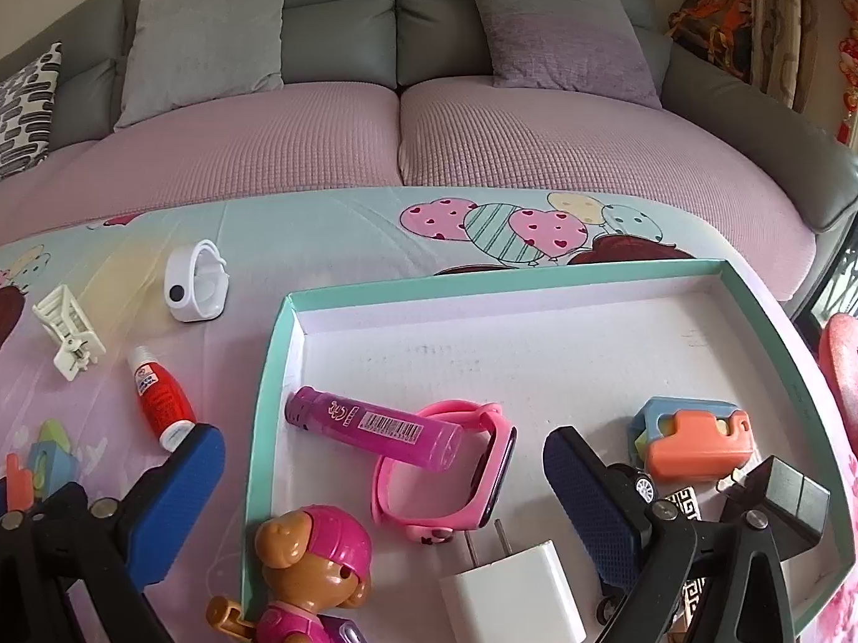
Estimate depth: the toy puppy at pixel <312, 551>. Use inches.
4 inches.
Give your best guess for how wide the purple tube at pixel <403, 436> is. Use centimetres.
About 2 centimetres.
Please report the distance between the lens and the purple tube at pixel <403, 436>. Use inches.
The camera is 5 inches from the purple tube at pixel <403, 436>.
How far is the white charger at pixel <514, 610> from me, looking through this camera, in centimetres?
Its depth is about 9 centimetres.
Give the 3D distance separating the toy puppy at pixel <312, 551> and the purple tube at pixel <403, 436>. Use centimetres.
My estimate is 5 centimetres.
